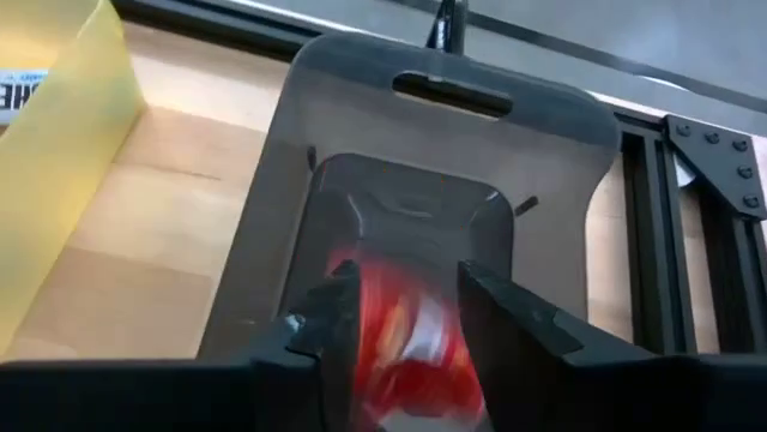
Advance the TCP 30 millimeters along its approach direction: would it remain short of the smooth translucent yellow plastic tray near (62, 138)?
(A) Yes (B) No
A
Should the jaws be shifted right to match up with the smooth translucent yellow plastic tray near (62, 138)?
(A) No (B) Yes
A
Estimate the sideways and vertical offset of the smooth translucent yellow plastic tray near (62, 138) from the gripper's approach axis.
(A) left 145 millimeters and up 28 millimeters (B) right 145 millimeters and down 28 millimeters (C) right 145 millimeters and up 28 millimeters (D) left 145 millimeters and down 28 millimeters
A
